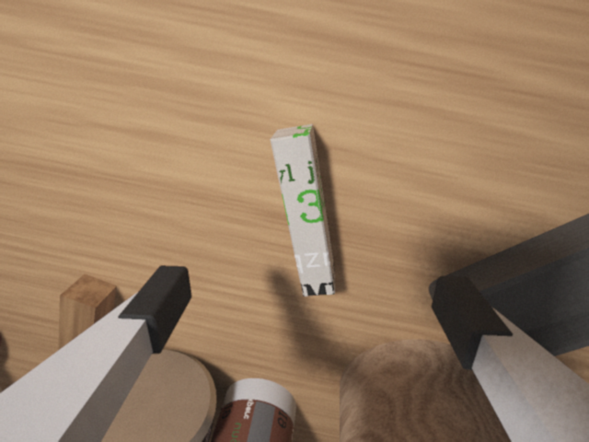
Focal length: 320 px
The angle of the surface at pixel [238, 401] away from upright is 1°.
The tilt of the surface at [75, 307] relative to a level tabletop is 1°.
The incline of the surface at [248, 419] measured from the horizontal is 90°.
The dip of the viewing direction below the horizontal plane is 62°.
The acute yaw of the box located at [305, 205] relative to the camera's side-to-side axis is 80°.
